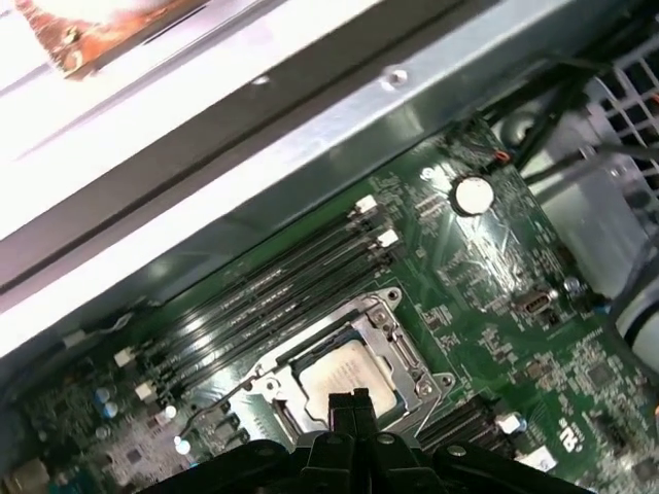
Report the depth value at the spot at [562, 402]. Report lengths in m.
I'd estimate 0.225 m.

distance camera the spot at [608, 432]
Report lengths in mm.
Maybe 225 mm.

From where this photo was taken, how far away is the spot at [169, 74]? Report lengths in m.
Approximately 0.251 m.

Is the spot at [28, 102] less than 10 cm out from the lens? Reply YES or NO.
NO.

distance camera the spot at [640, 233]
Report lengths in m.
The depth is 0.240 m.

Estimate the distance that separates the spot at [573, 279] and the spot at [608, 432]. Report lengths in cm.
That's roughly 8.8 cm.

